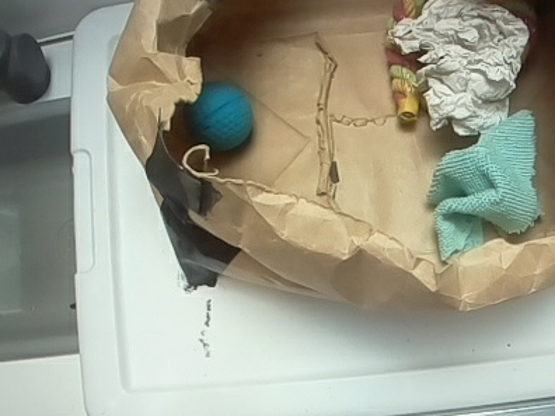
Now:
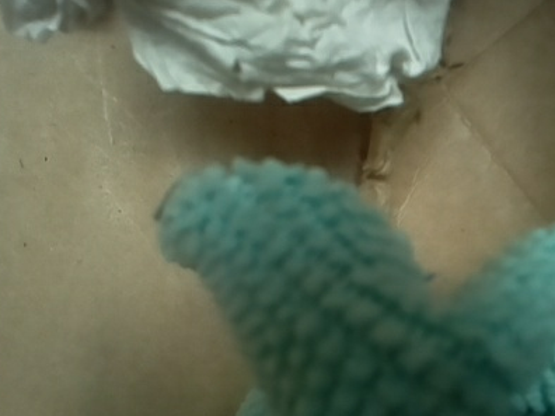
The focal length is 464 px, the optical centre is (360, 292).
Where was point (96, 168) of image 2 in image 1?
[413, 164]
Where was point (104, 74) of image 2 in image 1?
[411, 139]
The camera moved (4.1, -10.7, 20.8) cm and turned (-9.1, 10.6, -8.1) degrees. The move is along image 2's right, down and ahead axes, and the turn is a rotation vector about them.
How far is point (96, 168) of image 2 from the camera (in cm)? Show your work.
In image 1: (413, 164)
Lens distortion: too large to triangulate
Depth by eye ≈ 7.8 cm
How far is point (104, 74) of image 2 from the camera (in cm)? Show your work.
In image 1: (411, 139)
Lens distortion: too large to triangulate
Depth by eye ≈ 7.7 cm
